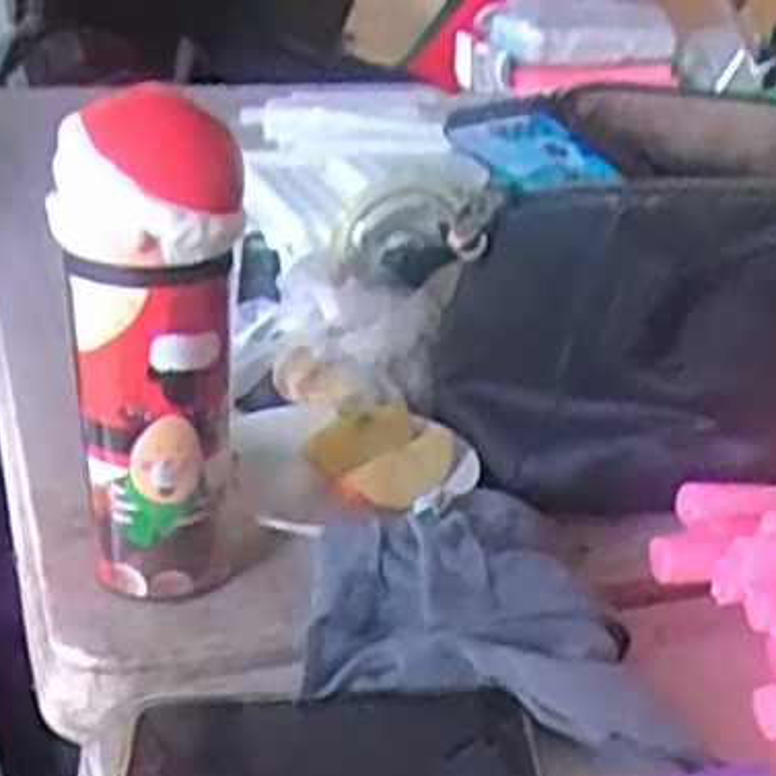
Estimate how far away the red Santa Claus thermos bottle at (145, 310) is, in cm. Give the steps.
Opposite edges: (145, 83), (145, 599)
Physical size: about 23.4 cm
Apparent size = 599 - 83 = 516 px
Focal length: about 1360 px
Distance = focal length * physical size / apparent size = 1360 * 23.4 / 516 = 61.7 cm
